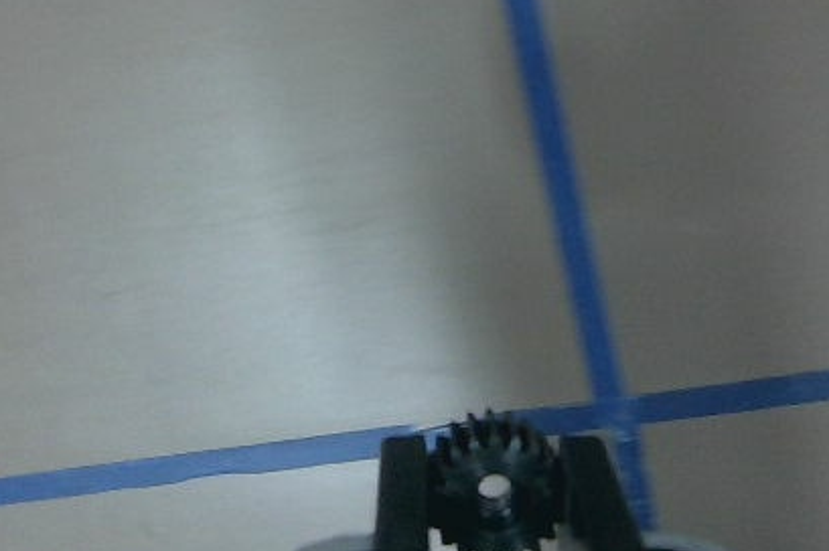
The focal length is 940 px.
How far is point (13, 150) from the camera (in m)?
0.293
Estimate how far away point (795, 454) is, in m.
0.289
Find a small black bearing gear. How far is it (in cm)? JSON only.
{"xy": [497, 479], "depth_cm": 14.5}
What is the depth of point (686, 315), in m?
0.283
